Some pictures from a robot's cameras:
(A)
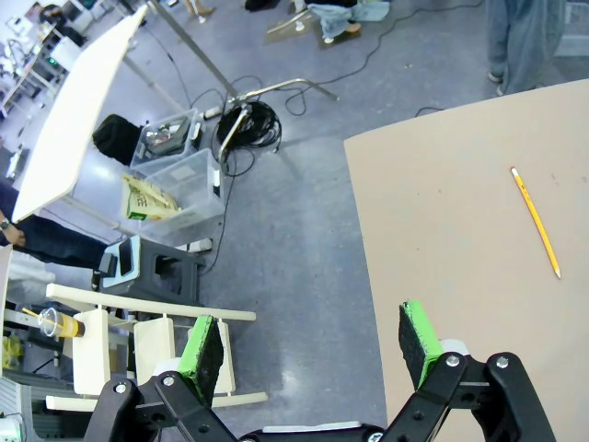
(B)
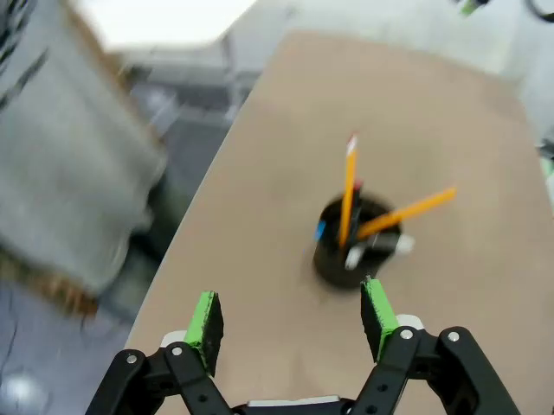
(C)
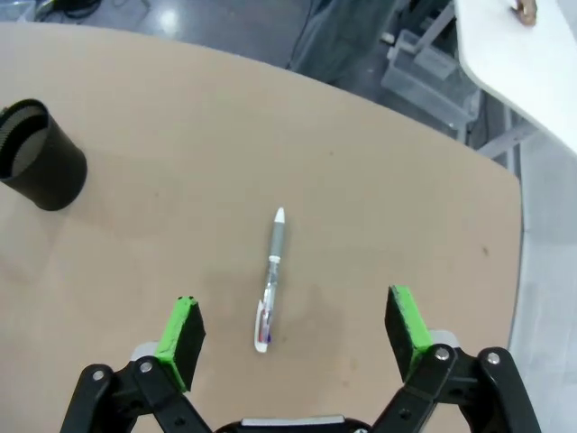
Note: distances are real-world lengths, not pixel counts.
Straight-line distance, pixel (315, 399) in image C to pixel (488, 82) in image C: 0.6 meters.
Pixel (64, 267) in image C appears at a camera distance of 0.3 meters.
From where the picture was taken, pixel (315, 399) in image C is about 0.3 meters away.
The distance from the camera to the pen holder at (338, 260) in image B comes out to 0.3 meters.
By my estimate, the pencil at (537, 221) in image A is 0.4 meters from the camera.
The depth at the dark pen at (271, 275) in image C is 0.3 meters.
